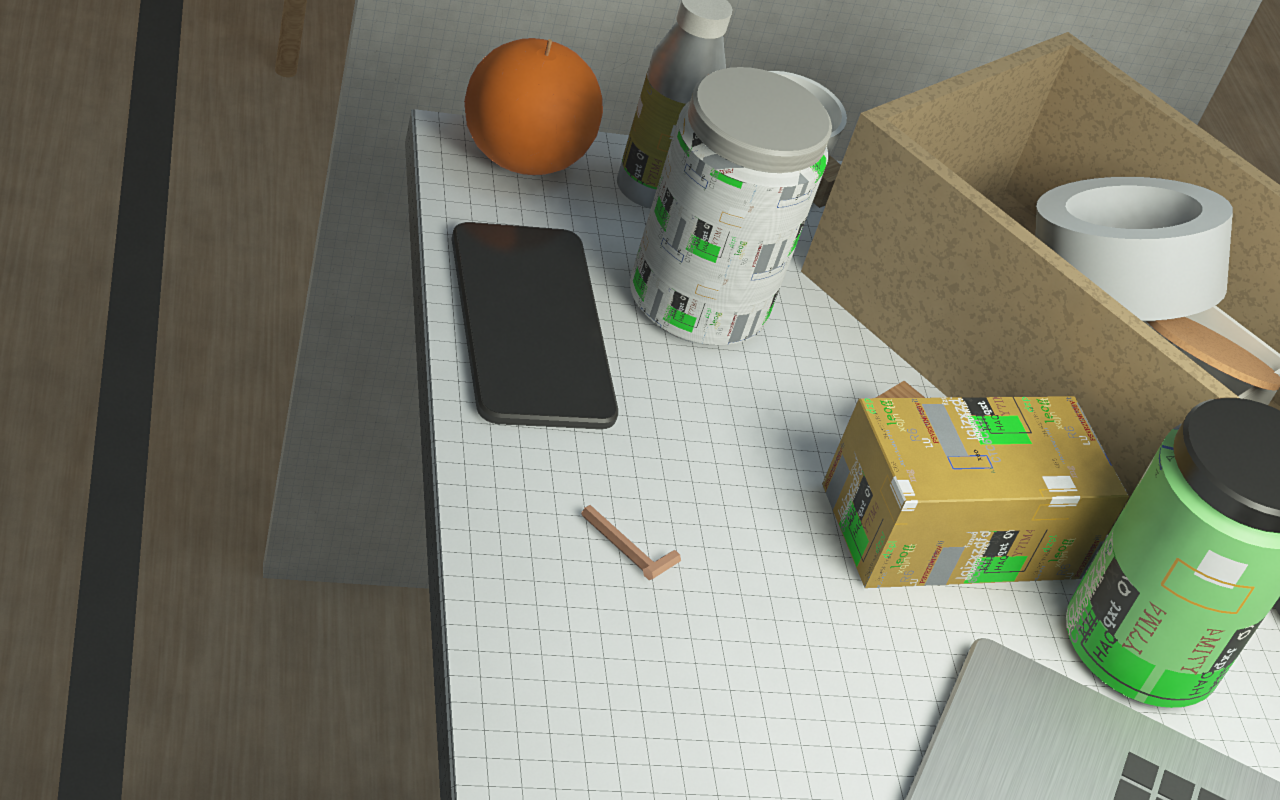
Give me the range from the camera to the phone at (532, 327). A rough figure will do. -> 1122 mm
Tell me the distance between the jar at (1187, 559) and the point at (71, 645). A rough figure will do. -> 1240 mm
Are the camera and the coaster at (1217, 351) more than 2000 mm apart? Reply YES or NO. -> NO
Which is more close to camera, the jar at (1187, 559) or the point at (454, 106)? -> the jar at (1187, 559)
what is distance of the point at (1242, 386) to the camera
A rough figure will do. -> 1198 mm
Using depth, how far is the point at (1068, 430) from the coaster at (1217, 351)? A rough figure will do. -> 124 mm
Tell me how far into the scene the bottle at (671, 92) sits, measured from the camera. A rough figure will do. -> 1182 mm
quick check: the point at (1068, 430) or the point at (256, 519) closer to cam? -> the point at (1068, 430)
